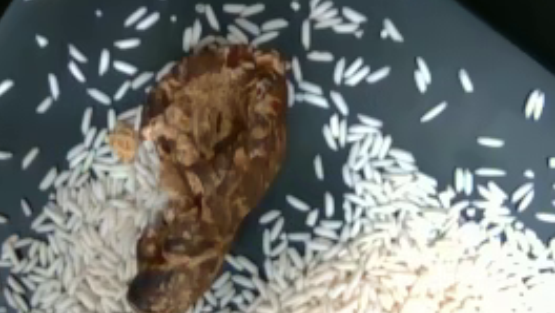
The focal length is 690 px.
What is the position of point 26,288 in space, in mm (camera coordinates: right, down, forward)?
(-70, 37, 182)

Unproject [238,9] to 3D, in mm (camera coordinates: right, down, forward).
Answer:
(-10, -37, 172)

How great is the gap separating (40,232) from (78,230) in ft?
0.04

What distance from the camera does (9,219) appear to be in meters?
0.18

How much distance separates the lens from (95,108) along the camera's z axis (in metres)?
0.18

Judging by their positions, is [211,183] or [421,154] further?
[421,154]

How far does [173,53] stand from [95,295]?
68 mm

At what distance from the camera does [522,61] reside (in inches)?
6.83

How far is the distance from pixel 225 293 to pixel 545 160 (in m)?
0.09

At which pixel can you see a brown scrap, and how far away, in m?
[200,173], 0.151 m

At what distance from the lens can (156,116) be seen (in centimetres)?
15.7

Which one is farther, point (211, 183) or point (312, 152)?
point (312, 152)

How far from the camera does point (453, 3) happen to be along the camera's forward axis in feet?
0.56

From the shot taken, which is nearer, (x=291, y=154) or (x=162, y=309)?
(x=162, y=309)

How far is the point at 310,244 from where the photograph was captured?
17.9 centimetres

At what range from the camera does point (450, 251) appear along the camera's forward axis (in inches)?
7.03

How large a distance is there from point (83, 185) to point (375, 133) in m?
0.08

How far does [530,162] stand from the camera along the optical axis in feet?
0.58
